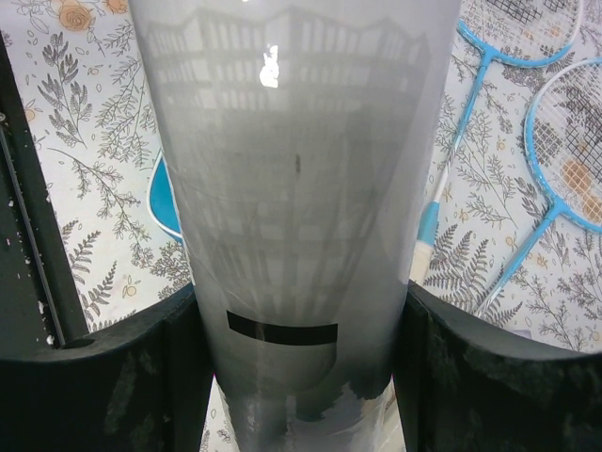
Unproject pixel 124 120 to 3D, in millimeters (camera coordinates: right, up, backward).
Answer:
(-160, 98, -325)

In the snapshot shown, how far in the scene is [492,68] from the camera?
0.42 metres

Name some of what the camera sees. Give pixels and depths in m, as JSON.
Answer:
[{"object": "tube", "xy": [293, 188], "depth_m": 0.067}]

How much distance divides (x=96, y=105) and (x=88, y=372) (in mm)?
333

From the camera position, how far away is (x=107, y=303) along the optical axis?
0.29 m

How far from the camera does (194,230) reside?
8.0cm

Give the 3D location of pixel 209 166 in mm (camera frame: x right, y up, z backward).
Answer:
(-18, 12, -68)

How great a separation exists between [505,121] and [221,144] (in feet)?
1.44

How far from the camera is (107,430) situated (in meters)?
0.06

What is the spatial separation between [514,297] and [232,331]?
0.37 m

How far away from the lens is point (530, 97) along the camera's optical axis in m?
0.43

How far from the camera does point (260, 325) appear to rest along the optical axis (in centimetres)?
8.4

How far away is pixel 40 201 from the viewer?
0.979ft

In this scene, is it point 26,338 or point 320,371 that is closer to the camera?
point 320,371

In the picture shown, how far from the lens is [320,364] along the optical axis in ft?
0.30

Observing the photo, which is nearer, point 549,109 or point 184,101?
point 184,101

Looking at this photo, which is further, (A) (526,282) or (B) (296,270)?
(A) (526,282)

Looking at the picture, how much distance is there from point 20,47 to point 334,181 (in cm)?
38.7
